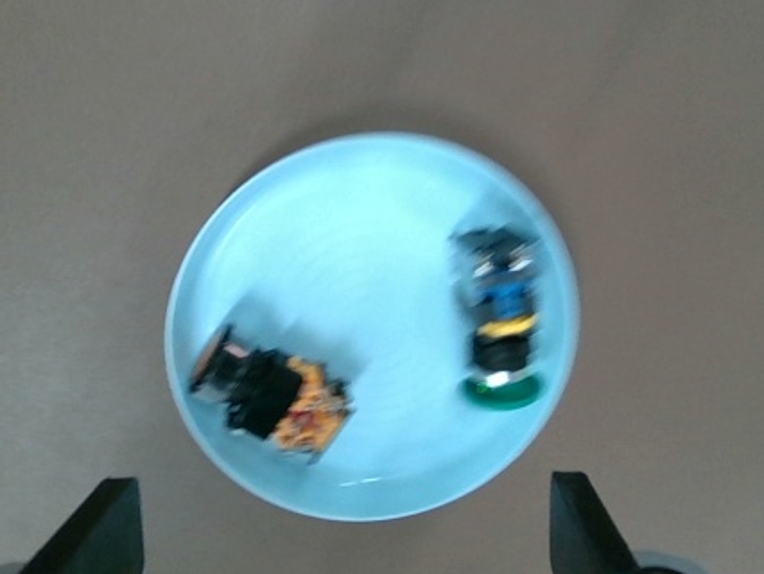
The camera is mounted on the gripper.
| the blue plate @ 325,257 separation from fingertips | 16.5 centimetres |
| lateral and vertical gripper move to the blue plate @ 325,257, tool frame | 2.1 centimetres to the left / 3.5 centimetres up |
